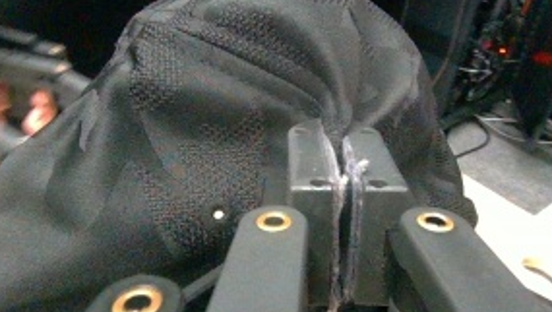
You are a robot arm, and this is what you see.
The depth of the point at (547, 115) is 1563 millimetres.
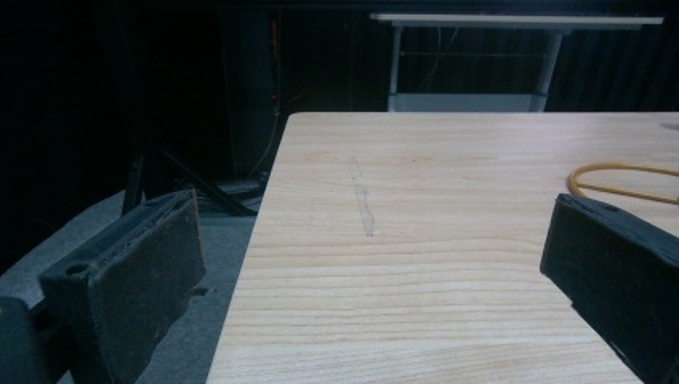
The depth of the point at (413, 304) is 182 millimetres.
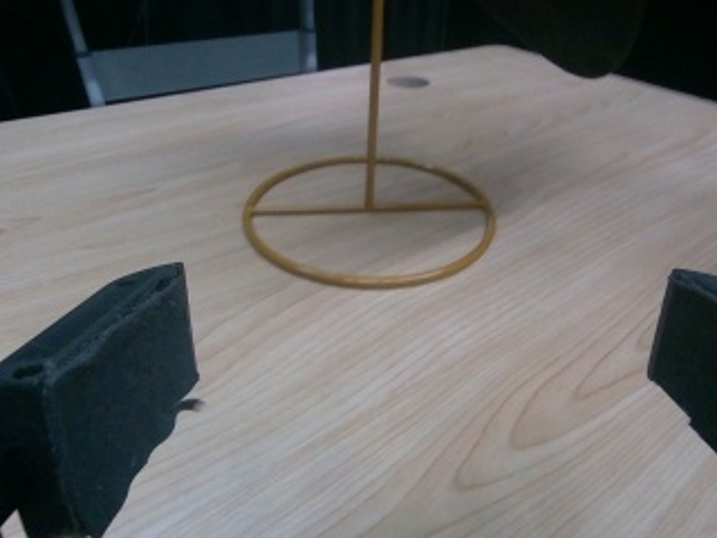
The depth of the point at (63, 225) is 303 millimetres.
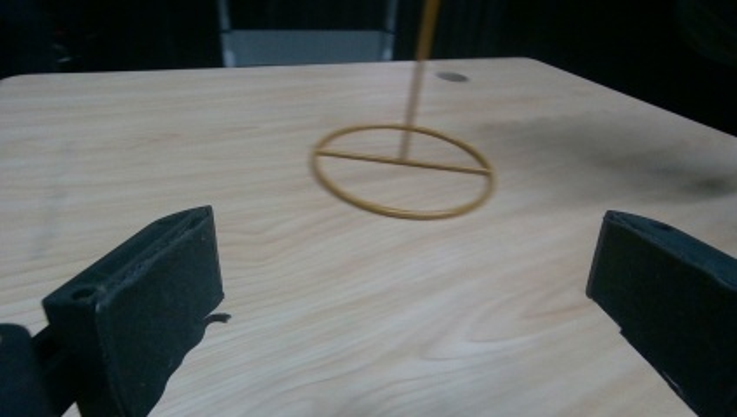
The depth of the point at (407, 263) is 237 millimetres.
